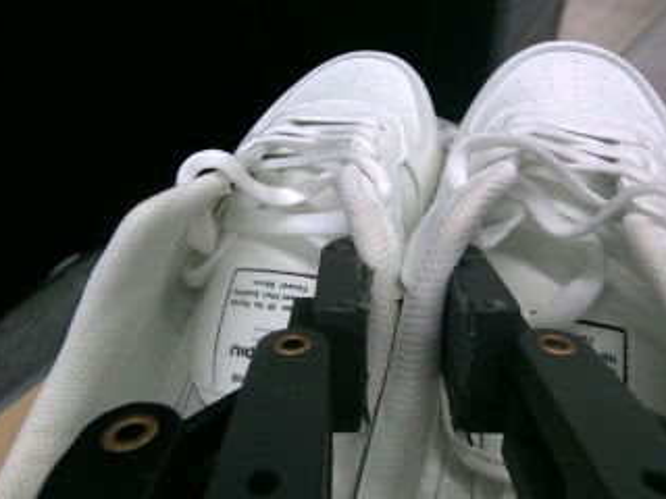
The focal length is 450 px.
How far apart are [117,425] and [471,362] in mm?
54

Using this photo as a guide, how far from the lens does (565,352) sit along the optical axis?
68mm

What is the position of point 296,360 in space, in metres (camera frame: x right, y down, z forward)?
(-0.005, 0.017, 0.069)

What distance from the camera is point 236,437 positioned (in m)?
0.055

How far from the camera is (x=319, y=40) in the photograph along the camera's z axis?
1.308m

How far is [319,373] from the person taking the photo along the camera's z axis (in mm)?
66

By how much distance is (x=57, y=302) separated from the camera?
1408 mm

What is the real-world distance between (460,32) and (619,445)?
1241 millimetres

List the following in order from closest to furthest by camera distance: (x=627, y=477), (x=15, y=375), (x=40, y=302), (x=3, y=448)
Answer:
(x=627, y=477) → (x=3, y=448) → (x=15, y=375) → (x=40, y=302)

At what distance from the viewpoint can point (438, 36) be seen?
115.0 centimetres

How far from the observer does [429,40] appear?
1169 mm

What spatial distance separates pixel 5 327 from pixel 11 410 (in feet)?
3.509

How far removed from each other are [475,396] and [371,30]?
1290mm

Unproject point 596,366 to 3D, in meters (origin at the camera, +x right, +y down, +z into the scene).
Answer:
(0.039, 0.017, 0.064)

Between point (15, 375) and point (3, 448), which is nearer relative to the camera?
point (3, 448)

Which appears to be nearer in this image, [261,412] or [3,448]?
[261,412]

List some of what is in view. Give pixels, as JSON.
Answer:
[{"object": "printed label", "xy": [242, 312]}, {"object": "laces", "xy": [286, 177]}]

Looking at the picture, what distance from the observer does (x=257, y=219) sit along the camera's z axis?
13.4 centimetres
